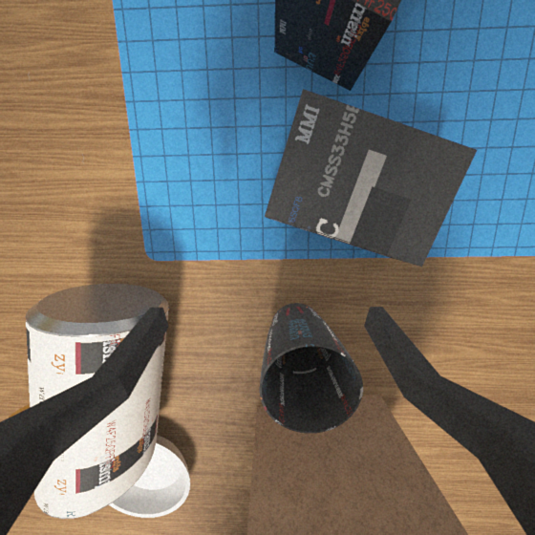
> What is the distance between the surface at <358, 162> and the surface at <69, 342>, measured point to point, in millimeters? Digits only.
163
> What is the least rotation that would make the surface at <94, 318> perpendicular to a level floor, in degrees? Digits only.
1
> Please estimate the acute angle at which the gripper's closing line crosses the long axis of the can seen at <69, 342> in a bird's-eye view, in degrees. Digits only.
80
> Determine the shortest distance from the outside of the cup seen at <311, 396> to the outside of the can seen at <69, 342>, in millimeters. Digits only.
64
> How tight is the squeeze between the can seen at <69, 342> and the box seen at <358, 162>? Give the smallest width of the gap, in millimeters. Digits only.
84
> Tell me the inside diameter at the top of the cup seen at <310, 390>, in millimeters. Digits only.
46
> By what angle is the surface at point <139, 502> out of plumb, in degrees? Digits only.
36
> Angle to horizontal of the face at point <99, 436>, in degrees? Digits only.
33
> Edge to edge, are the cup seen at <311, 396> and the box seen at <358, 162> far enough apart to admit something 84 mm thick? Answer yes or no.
No.
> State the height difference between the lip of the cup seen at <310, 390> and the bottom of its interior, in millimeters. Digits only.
62
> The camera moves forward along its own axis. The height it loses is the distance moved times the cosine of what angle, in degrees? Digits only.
12
